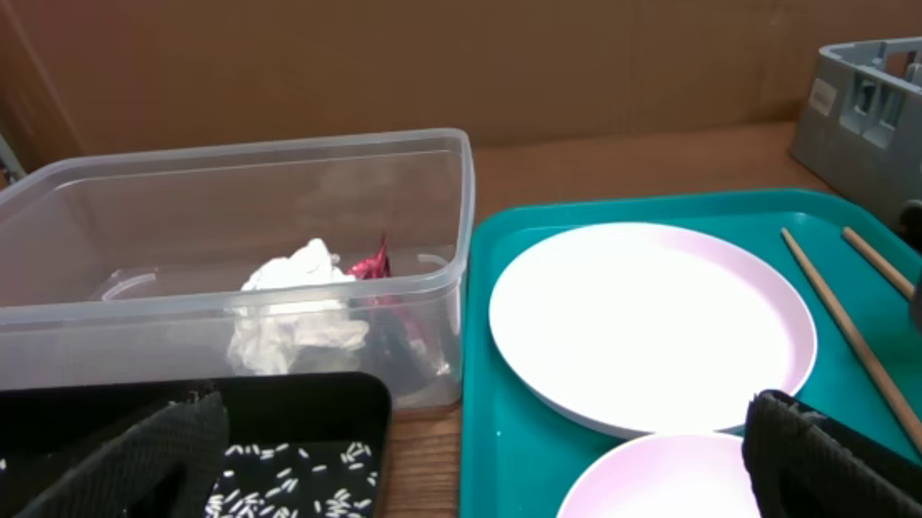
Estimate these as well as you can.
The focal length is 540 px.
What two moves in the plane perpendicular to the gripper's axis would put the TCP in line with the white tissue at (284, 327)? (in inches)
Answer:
left 3.7, then down 3.3
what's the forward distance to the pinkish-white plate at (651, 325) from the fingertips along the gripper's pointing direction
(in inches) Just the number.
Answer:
8.1
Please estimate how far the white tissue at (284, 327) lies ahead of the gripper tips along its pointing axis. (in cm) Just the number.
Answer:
13.4
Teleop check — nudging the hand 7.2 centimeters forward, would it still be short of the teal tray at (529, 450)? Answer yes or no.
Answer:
Yes
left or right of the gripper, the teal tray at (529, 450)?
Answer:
right
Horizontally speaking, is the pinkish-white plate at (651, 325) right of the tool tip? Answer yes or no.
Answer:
Yes
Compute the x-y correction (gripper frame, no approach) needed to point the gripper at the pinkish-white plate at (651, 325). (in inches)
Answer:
right 4.0, then down 5.4
